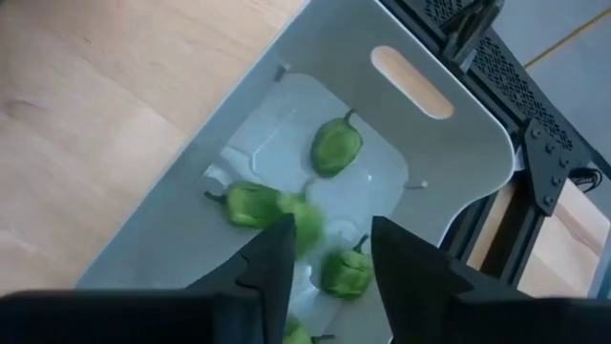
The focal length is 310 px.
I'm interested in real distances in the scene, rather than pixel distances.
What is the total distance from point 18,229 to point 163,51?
123mm

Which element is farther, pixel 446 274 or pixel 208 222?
pixel 208 222

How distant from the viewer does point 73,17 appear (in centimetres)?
17.2

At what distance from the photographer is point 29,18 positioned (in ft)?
0.54

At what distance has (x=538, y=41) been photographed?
1597 millimetres

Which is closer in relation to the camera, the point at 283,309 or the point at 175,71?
the point at 283,309

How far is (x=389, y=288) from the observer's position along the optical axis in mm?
88

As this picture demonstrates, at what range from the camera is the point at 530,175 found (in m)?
0.25

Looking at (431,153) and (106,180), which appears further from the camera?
(431,153)

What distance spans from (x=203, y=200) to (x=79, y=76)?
0.315 feet

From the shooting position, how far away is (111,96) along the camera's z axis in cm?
17.5

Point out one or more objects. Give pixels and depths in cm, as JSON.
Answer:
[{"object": "pale bin", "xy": [449, 154], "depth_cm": 19.0}]

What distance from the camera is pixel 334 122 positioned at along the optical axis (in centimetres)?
20.9

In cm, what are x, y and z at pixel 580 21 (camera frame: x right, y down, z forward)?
(154.2, -86.2, 173.3)

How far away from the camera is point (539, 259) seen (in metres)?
0.28

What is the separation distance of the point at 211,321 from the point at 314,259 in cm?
17.4

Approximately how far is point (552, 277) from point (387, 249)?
28.6 cm

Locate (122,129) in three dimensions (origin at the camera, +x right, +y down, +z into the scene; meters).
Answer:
(-0.105, -0.026, 0.175)
